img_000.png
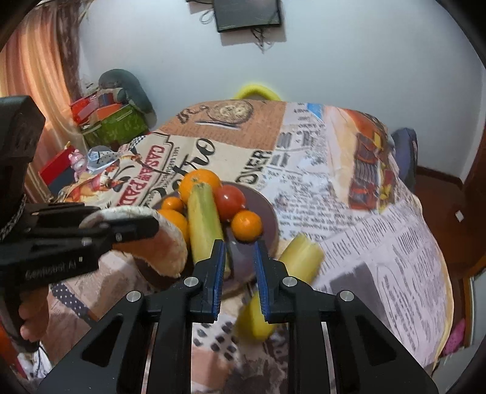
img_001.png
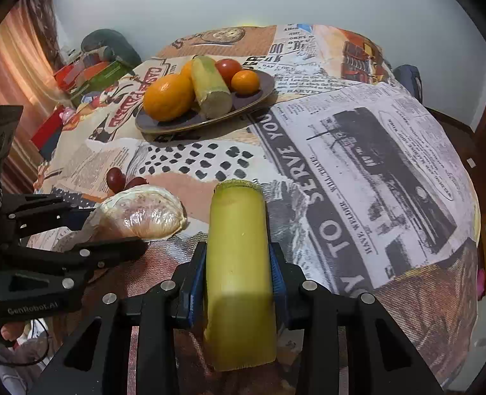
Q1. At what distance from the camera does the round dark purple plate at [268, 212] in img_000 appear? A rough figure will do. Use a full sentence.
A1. The camera sees the round dark purple plate at [268, 212] in img_000 at a depth of 0.24 meters.

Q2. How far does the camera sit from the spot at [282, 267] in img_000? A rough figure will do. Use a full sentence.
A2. Judging by eye, the spot at [282, 267] in img_000 is 0.09 meters from the camera.

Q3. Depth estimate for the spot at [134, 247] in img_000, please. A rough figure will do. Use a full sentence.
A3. In camera coordinates, the spot at [134, 247] in img_000 has a depth of 0.13 meters.

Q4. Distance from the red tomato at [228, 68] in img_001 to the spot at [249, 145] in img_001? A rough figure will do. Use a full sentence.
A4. Going straight from the spot at [249, 145] in img_001 to the red tomato at [228, 68] in img_001 covers 0.14 meters.

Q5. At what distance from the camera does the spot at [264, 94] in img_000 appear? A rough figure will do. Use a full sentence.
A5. The camera sees the spot at [264, 94] in img_000 at a depth of 1.06 meters.

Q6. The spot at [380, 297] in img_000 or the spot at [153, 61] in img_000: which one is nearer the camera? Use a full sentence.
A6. The nearer to the camera, of the spot at [380, 297] in img_000 and the spot at [153, 61] in img_000, is the spot at [380, 297] in img_000.

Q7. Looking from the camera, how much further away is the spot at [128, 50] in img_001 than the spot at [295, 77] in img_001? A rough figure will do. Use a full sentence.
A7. Along the viewing axis, the spot at [128, 50] in img_001 lies beyond the spot at [295, 77] in img_001 by 0.74 meters.

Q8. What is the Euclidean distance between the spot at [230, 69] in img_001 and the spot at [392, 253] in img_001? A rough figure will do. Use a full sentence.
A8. Going straight from the spot at [230, 69] in img_001 to the spot at [392, 253] in img_001 covers 0.27 meters.

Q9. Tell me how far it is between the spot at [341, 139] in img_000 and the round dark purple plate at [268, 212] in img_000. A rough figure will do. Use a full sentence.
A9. As the crow flies, the spot at [341, 139] in img_000 to the round dark purple plate at [268, 212] in img_000 is 0.24 meters.

